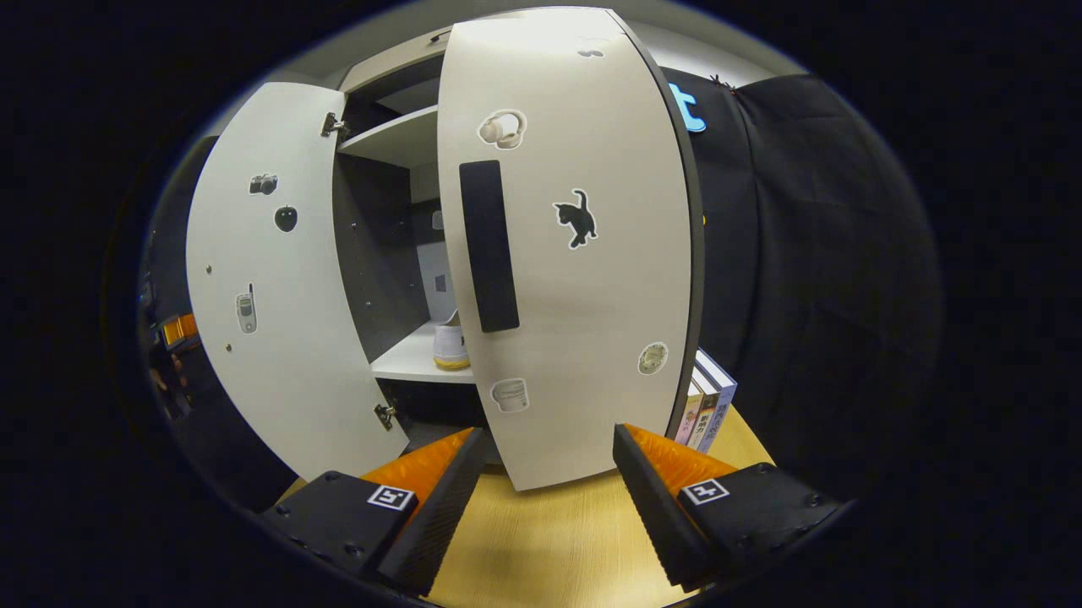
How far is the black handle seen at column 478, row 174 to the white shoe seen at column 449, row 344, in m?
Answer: 0.268
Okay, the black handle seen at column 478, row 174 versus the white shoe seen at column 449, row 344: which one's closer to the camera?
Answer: black handle
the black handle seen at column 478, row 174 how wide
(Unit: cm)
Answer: 3.7
